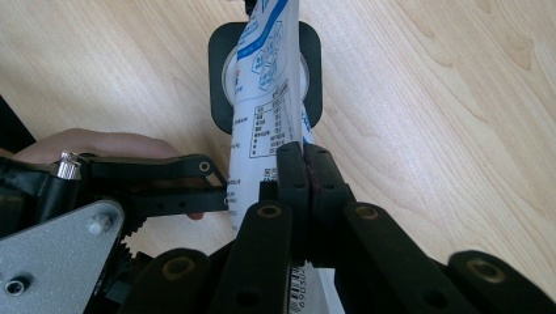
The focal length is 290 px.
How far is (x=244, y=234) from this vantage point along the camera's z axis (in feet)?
0.209

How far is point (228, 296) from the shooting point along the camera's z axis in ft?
0.157

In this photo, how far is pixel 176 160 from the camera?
139 millimetres

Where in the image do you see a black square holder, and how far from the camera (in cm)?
(222, 79), 18.5 cm

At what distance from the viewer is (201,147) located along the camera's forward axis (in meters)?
0.269

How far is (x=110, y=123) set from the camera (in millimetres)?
264

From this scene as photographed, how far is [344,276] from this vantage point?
0.074 meters

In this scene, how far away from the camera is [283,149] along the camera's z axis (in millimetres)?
107

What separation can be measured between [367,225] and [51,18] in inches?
12.85

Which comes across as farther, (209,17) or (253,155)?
(209,17)

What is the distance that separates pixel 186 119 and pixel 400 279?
0.810 feet

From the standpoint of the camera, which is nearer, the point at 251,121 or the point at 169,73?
the point at 251,121

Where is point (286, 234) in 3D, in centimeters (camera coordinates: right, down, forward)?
(0.2, 1.7, 6.4)

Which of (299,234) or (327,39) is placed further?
(327,39)

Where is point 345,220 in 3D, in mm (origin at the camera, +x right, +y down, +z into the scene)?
(17, 16, 72)

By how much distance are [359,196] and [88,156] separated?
226mm

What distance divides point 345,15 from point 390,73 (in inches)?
2.73

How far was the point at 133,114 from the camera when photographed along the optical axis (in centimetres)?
26.5
